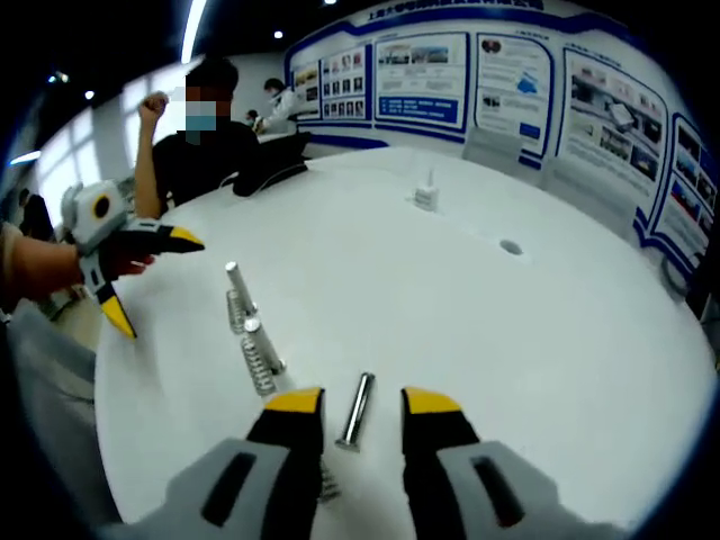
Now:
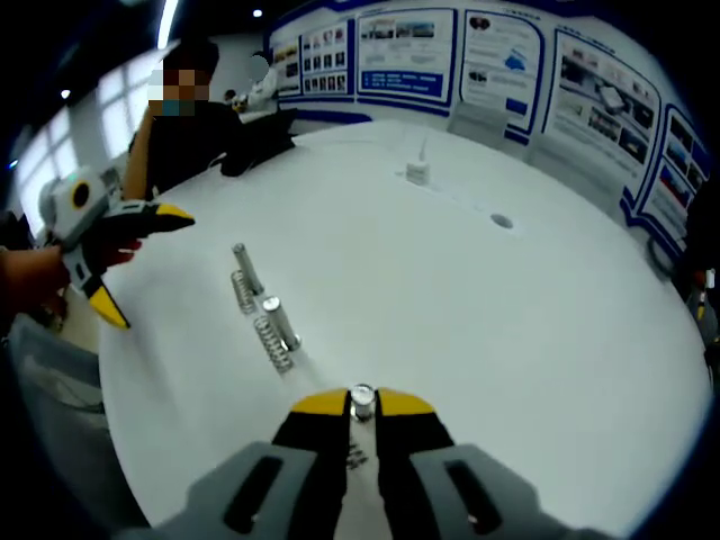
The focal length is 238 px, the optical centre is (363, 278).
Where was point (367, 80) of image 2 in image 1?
[384, 106]
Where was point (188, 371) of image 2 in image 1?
[176, 382]
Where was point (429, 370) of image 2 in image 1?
hidden
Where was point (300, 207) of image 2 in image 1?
[304, 230]
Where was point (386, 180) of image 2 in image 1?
[393, 205]
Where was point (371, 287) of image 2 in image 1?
[365, 314]
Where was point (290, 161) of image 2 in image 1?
[302, 184]
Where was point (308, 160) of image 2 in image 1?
[319, 183]
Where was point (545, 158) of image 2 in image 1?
[558, 182]
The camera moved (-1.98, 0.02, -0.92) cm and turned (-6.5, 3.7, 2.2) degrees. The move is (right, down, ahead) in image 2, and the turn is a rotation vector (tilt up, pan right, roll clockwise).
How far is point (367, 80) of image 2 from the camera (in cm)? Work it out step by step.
In image 1: (384, 106)
Lens distortion: too large to triangulate
Depth: about 190.3 cm
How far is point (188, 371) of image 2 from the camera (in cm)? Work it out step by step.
In image 1: (176, 382)
Lens distortion: too large to triangulate
Depth: about 15.9 cm
